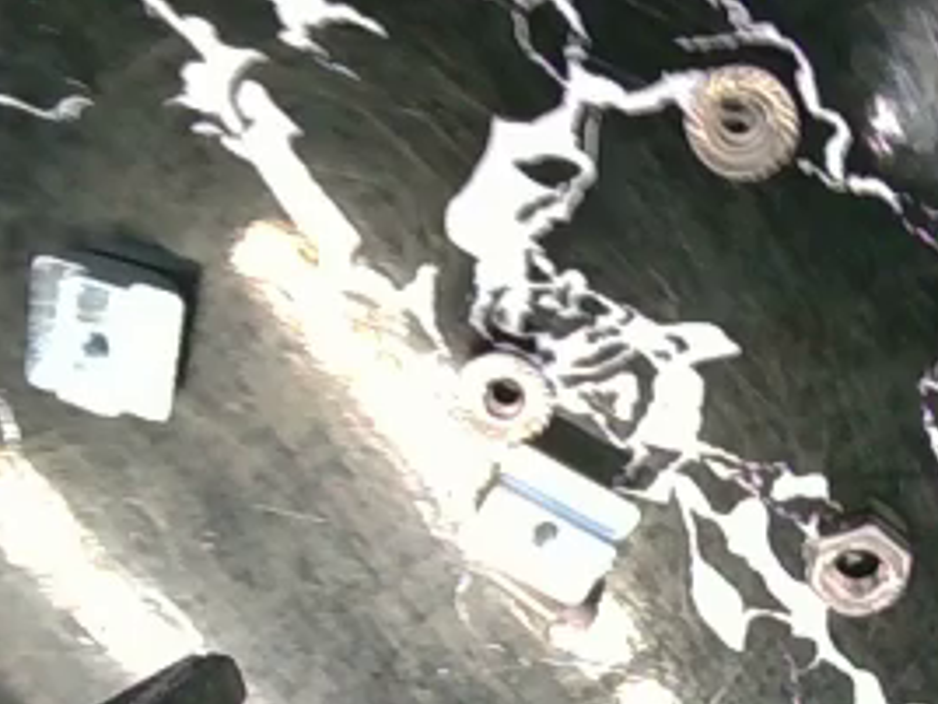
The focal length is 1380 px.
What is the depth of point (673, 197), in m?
0.18
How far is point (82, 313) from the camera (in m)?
0.18
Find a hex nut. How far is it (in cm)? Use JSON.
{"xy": [855, 562], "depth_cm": 20.1}
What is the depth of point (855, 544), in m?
0.20
